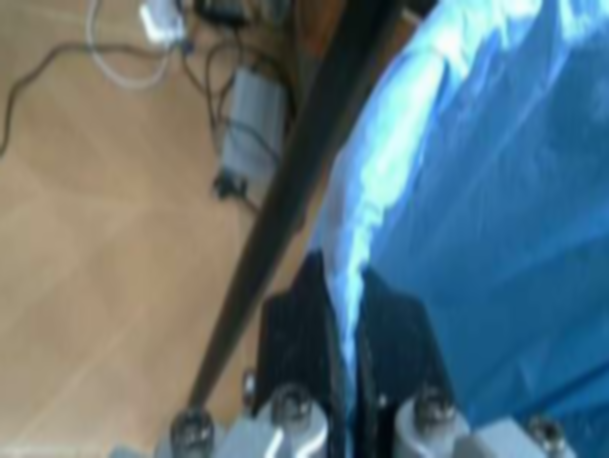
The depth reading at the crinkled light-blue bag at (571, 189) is 20 centimeters.
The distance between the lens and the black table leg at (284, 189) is 53 centimeters.
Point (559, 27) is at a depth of 16 centimeters.
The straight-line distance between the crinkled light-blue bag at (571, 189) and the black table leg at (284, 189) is 35 centimeters.
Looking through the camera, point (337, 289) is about 11 centimeters away.
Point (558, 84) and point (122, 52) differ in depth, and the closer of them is point (558, 84).
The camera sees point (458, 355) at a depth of 25 centimeters.
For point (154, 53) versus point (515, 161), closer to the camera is point (515, 161).
